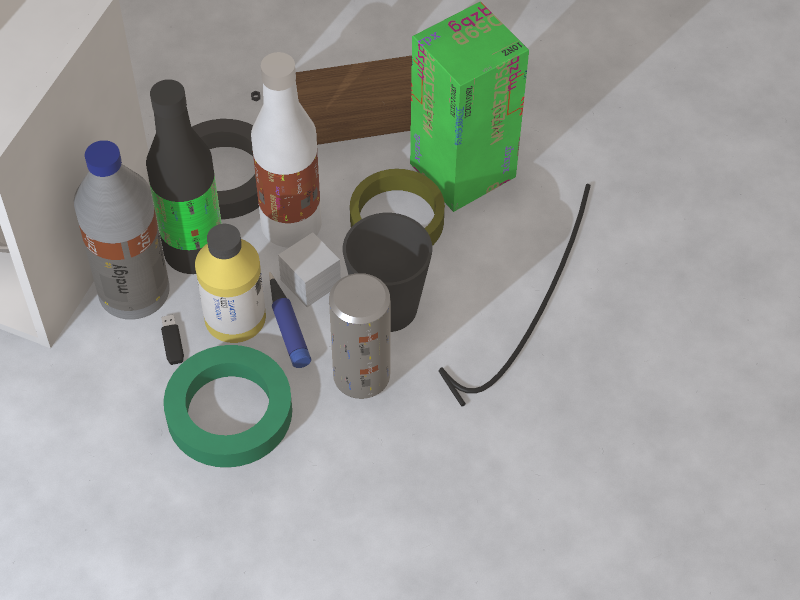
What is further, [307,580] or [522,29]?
[522,29]

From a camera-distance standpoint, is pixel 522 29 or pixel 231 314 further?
pixel 522 29

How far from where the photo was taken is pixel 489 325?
153.3cm

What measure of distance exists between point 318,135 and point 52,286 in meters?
0.329

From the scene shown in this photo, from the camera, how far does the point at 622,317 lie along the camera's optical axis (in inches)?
60.57

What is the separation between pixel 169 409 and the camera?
4.762ft

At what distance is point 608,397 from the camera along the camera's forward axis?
4.885ft

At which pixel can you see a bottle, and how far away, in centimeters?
(285, 157), 146.7 centimeters

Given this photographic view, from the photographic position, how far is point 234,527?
1.413m

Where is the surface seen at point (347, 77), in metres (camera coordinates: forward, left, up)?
(1.634, 0.053, 0.226)

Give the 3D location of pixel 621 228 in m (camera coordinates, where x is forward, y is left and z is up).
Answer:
(1.598, -0.220, 0.071)

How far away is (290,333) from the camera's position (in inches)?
59.24

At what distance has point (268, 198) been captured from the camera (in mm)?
1525

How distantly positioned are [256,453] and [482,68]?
403mm

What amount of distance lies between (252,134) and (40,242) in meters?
0.216

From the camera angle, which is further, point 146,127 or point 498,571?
point 146,127

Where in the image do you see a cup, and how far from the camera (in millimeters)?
[391,260], 1530 millimeters

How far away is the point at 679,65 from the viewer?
5.641 ft

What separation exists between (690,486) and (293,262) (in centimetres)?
42.1
